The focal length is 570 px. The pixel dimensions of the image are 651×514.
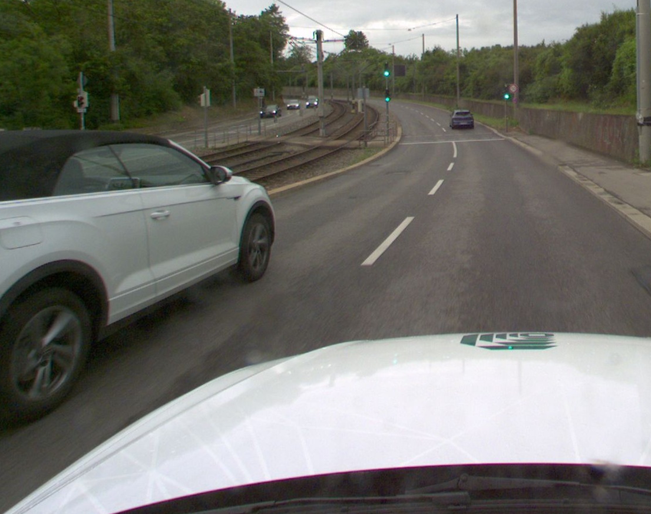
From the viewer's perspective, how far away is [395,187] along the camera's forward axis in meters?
13.5

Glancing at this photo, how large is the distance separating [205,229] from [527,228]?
14.0 feet

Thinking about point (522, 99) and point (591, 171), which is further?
point (522, 99)

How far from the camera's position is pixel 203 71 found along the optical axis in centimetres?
5677

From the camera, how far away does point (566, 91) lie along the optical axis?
32.3m

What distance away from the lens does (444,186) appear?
12.8 metres

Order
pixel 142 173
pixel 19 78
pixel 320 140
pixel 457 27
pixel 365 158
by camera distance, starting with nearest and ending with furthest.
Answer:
pixel 142 173 < pixel 365 158 < pixel 320 140 < pixel 19 78 < pixel 457 27

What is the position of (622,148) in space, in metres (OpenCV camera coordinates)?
(8.65, -2.89, 15.25)

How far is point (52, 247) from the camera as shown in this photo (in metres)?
3.77

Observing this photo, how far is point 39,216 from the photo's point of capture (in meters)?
3.73

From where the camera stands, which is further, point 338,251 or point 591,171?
point 591,171

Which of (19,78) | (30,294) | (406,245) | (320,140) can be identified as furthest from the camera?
(19,78)

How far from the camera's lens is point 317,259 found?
274 inches

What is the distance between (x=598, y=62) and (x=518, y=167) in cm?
1053

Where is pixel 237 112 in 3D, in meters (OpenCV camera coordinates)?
(-9.63, -16.12, 68.63)

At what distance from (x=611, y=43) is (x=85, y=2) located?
48.3m

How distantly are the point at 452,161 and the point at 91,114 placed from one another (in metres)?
30.3

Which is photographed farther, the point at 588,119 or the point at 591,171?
the point at 588,119

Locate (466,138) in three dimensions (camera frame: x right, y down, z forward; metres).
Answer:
(8.14, -6.57, 32.84)

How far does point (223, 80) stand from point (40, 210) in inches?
2592

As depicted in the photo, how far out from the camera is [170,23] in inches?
2123

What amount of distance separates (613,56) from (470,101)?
1561 inches

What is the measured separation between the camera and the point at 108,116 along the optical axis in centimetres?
4527
